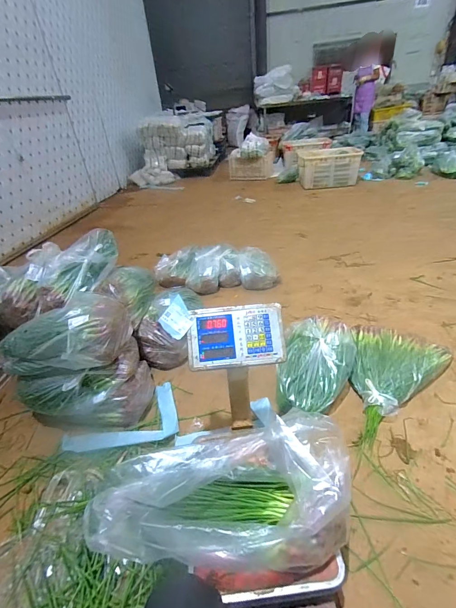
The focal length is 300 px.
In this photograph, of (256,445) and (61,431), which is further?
(61,431)

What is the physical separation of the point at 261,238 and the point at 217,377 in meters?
1.530

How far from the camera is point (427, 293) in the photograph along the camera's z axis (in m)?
1.648

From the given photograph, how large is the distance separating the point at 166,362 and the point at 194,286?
22.82 inches

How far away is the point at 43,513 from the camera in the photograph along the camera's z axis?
0.894 meters

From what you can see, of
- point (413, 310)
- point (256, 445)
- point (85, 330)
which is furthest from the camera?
point (413, 310)

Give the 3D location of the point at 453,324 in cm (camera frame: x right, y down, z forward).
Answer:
(104.5, 9.6, 141.6)

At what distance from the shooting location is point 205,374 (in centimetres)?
126.9

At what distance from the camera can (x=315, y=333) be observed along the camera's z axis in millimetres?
1228

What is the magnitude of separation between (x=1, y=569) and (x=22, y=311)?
80.8 cm

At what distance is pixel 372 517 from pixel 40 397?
113.1cm

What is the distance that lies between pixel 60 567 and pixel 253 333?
2.589ft

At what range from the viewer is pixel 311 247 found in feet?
7.351

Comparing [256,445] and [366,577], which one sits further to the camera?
[366,577]

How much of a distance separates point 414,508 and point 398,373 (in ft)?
1.394

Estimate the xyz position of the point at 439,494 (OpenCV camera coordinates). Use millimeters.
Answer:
(598, 537, 860)

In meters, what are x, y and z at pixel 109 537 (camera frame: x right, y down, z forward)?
(-0.182, 0.357, 0.466)

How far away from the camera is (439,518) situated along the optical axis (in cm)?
81.3

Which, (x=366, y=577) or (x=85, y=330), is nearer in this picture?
(x=366, y=577)

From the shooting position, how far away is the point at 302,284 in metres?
1.843

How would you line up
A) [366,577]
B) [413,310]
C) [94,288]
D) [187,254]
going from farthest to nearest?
[187,254] → [413,310] → [94,288] → [366,577]

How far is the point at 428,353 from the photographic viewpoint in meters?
1.186

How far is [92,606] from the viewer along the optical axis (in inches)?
27.84
